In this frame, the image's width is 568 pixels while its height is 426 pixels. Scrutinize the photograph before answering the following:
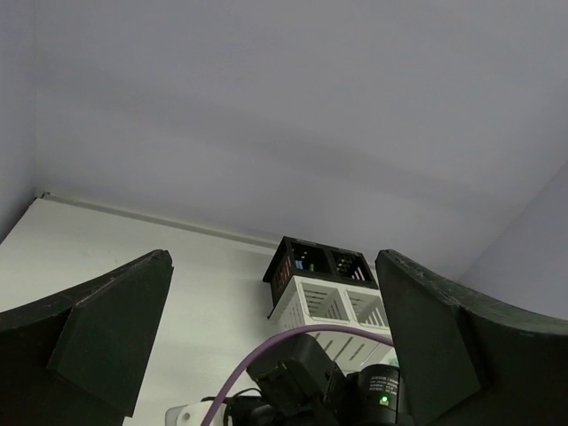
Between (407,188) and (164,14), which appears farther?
(407,188)

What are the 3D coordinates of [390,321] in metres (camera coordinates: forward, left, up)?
(0.137, -0.041, -0.041)

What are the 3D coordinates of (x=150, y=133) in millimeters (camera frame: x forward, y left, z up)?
(705, 278, 172)

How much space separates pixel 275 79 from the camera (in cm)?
67.8

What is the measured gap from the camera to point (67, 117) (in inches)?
26.13

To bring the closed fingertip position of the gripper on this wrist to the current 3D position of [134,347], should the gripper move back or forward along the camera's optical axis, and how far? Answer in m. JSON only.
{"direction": "back", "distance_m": 0.035}

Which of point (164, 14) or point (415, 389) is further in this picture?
point (164, 14)

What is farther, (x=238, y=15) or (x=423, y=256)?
(x=423, y=256)

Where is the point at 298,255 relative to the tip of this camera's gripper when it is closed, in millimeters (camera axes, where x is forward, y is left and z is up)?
(568, -31, -60)

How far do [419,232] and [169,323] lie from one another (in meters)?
0.703

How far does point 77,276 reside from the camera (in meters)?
0.585

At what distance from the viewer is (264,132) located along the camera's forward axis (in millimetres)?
739

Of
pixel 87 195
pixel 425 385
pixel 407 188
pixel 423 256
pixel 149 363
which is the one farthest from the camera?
pixel 423 256

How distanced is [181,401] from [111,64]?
22.83 inches

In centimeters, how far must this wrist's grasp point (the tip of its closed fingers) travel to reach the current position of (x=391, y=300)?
5.1

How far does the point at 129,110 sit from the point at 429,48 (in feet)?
1.981

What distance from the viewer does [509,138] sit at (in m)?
0.830

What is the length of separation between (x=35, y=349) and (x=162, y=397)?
1.622 ft

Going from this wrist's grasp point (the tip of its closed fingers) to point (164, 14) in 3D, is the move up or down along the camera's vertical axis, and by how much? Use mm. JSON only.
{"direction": "up", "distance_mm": 365}

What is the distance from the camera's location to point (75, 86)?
634mm

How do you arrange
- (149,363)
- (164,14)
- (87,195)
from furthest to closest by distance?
(87,195)
(164,14)
(149,363)

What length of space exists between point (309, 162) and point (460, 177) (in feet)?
1.311

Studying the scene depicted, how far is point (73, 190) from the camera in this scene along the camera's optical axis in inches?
29.65

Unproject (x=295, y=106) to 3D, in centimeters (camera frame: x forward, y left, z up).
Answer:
(71.6, -1.7, 22.9)

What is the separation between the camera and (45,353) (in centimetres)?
7.4

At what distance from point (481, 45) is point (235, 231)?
2.207 ft

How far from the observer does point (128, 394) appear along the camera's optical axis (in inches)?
4.37
